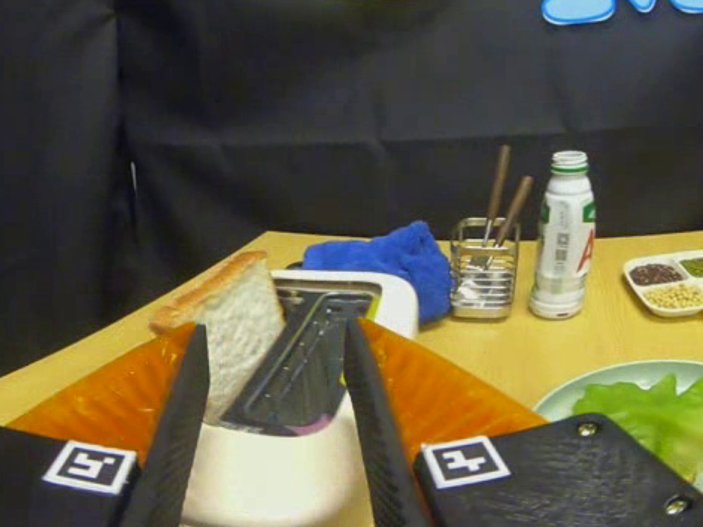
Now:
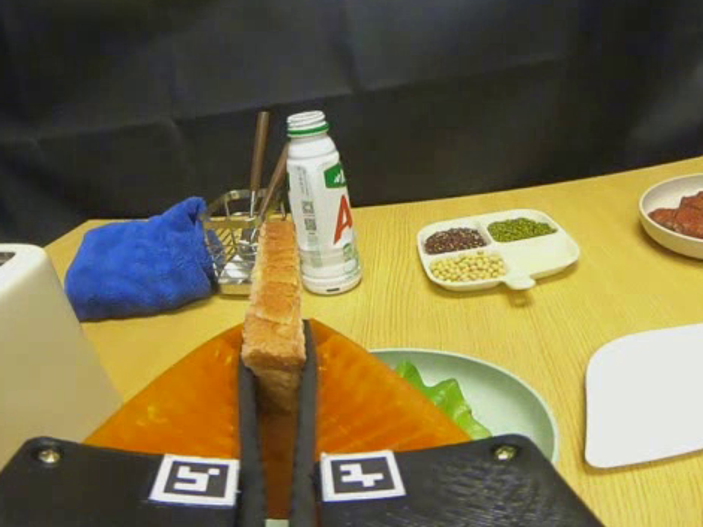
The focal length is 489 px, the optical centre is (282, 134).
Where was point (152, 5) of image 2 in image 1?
[360, 23]
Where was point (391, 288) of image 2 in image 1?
[611, 314]
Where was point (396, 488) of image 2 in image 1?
on the gripper
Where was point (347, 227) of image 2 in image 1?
[588, 258]
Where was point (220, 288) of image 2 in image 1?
[454, 311]
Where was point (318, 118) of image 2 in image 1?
[581, 159]
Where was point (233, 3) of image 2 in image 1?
[456, 31]
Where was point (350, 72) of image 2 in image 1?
[563, 112]
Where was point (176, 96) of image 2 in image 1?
[388, 117]
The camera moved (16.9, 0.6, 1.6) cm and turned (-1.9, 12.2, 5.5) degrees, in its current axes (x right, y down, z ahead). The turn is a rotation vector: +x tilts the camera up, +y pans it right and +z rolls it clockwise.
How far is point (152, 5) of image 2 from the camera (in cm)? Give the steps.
Same point in image 1: (360, 23)
Lens distortion: too large to triangulate
Depth by eye: about 75.8 cm
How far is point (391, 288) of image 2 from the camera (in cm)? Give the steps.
Same point in image 1: (611, 314)
Lens distortion: too large to triangulate
Depth by eye: about 46.6 cm
